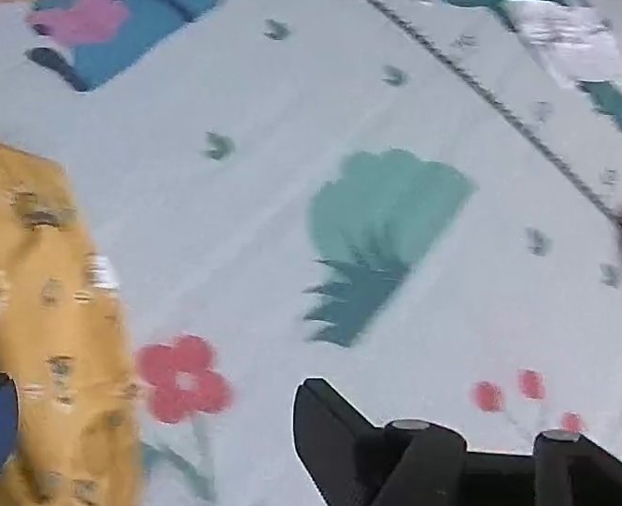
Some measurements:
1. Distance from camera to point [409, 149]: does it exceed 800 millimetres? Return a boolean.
False
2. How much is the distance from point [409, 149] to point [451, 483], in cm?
Close to 51 centimetres.
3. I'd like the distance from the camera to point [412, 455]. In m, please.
Its depth is about 0.09 metres.
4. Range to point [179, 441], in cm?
40 centimetres, roughly.
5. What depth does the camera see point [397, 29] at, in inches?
Approximately 25 inches.
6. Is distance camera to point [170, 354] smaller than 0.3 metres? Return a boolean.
False
